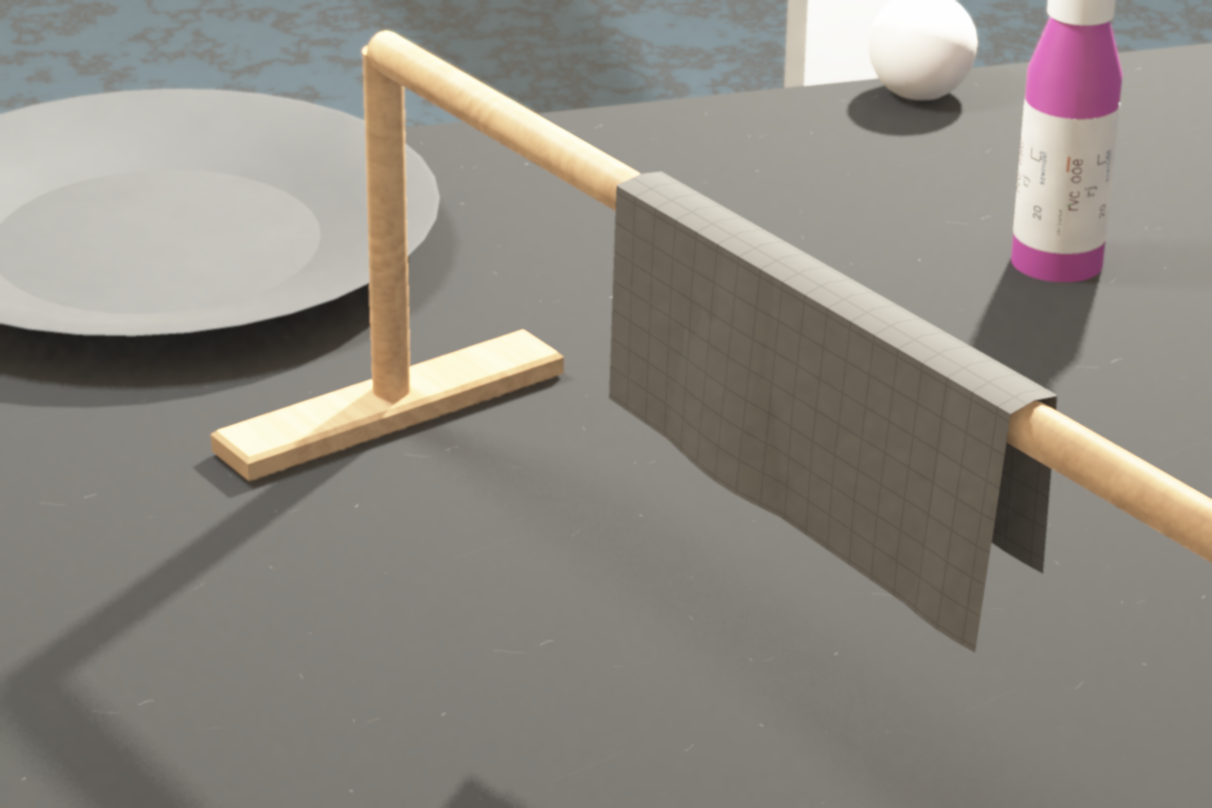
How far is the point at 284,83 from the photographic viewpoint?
373.4 centimetres

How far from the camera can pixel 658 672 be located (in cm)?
113.2

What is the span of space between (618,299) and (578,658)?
13.8 cm

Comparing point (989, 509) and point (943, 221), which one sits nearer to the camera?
point (989, 509)

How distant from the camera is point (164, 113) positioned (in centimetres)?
153.2

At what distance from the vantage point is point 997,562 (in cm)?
120.2

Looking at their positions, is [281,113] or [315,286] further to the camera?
[281,113]

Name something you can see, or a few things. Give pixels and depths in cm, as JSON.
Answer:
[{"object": "plate", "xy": [185, 210], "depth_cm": 146.5}, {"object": "ball", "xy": [922, 47], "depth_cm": 156.6}]

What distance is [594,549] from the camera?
47.51 inches

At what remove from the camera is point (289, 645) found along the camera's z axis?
3.753ft

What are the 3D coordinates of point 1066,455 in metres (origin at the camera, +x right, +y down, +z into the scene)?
(0.142, 0.016, 0.935)

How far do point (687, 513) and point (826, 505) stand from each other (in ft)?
0.67

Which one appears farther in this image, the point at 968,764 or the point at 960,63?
the point at 960,63

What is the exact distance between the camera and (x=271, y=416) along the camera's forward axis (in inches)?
50.11

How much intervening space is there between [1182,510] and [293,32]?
3073 mm

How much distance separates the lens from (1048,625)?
116.3 centimetres

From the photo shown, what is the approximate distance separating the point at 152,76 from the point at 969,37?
2308mm

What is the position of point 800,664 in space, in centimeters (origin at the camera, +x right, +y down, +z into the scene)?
(7.3, 9.8, 113.7)
